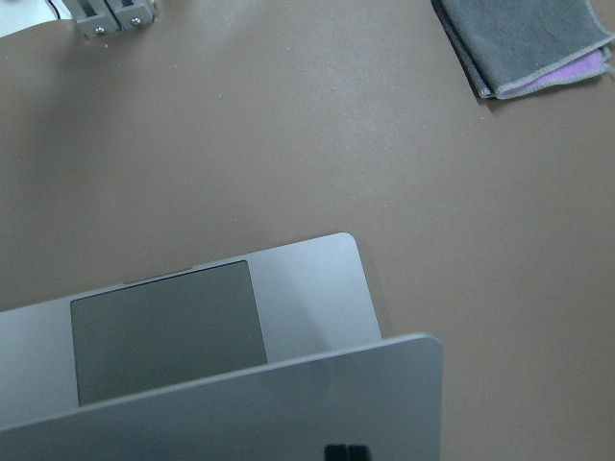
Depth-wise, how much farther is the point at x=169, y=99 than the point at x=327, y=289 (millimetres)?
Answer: 57 mm, approximately.
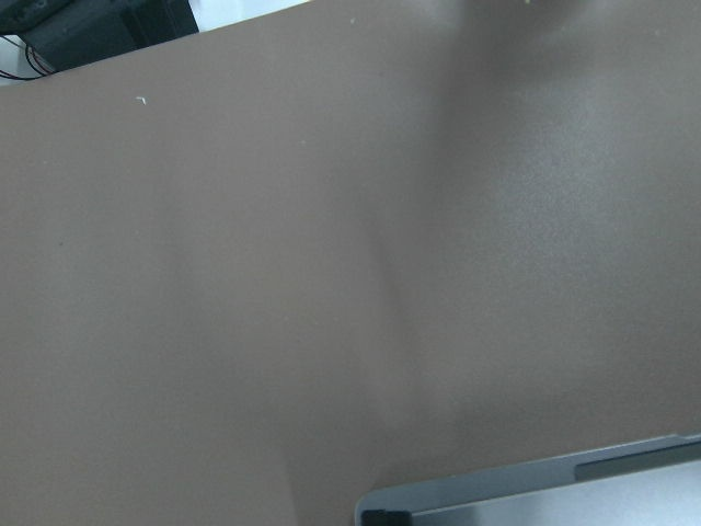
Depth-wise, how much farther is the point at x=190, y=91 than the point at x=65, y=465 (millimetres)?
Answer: 57 mm, approximately.
